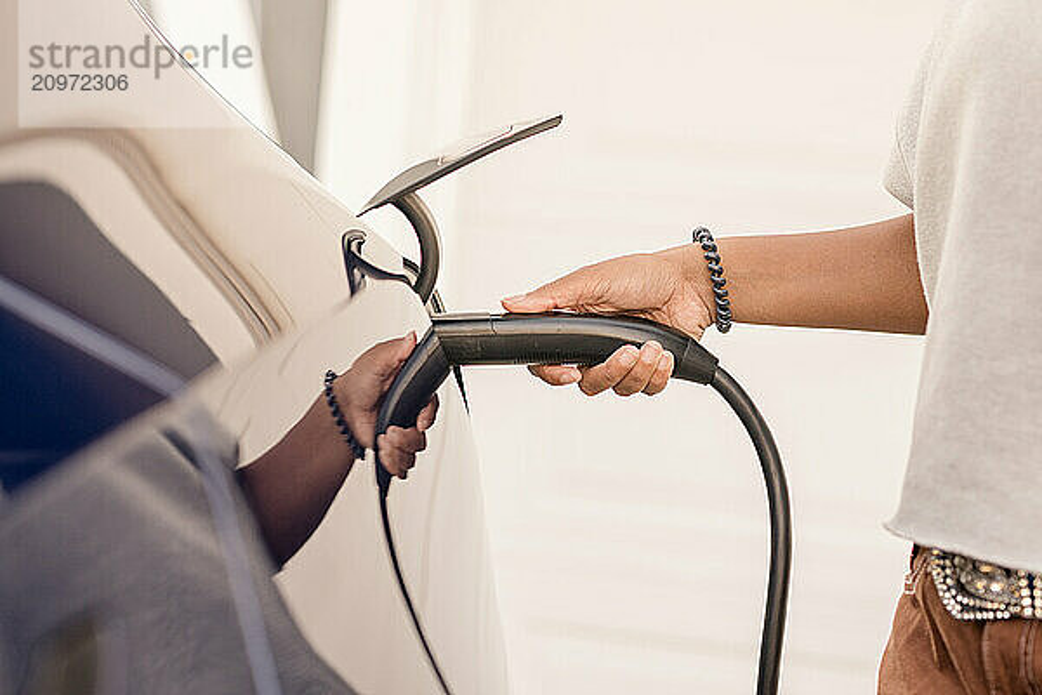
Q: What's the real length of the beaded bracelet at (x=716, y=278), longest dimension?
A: 6.5 cm.
